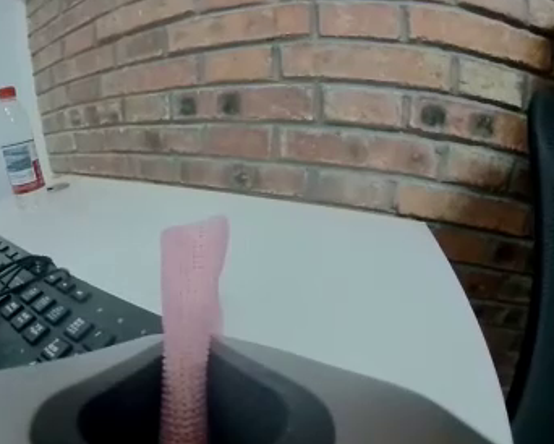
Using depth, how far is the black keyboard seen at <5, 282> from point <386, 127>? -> 46.7 cm.
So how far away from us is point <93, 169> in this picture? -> 46.9 cm.
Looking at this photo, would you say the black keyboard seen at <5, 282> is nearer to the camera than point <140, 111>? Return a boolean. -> True
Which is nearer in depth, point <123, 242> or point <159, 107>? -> Point <123, 242>.
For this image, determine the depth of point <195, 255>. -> 9.0 cm.
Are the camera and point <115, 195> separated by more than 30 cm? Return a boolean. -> True
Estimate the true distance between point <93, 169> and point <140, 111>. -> 21.9 cm.
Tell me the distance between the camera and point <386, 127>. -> 33.6 cm.
